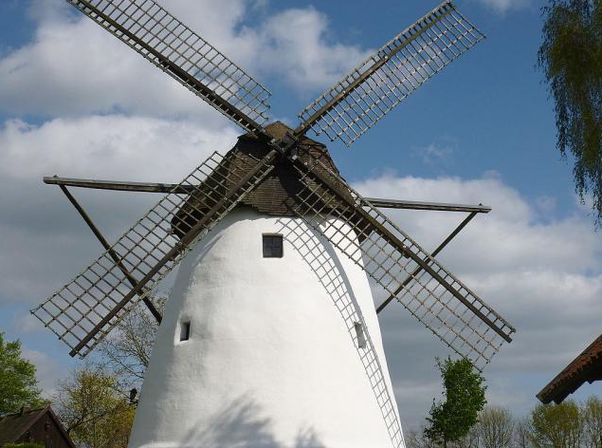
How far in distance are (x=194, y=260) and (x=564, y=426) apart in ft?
134

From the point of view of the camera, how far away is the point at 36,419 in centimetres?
4283

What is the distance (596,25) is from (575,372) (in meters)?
7.33

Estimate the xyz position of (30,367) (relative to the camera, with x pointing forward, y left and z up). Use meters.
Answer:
(51.01, 16.37, -8.71)

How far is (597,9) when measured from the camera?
1513 cm

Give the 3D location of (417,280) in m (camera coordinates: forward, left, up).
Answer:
(21.38, -3.00, -1.45)

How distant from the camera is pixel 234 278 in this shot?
20173 millimetres

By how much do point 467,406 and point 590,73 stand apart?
70.8ft

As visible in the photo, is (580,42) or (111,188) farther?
(111,188)

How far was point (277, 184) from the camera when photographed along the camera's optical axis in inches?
837

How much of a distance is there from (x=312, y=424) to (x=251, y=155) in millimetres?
7008

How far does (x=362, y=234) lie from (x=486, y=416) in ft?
143

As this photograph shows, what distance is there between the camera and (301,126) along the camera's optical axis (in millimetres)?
21897

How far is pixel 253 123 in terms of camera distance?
21.9 meters

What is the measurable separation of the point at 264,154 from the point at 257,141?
43 centimetres

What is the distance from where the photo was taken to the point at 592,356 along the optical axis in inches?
432

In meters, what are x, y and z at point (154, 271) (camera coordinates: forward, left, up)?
(21.00, 3.68, -1.20)

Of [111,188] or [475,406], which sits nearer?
[111,188]

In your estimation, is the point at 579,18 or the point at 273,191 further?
the point at 273,191

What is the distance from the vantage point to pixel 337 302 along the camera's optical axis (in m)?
20.4

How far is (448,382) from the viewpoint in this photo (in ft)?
114

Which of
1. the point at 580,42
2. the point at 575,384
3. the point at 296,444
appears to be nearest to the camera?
the point at 575,384

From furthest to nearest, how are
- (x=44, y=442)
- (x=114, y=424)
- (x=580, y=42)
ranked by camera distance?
1. (x=114, y=424)
2. (x=44, y=442)
3. (x=580, y=42)
